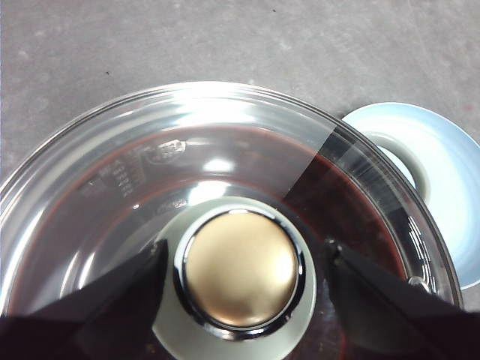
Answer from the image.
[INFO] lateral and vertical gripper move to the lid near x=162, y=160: 5.4 cm to the left / 0.6 cm up.
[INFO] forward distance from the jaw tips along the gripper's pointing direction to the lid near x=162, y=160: 9.6 cm.
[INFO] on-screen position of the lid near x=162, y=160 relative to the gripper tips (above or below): Above.
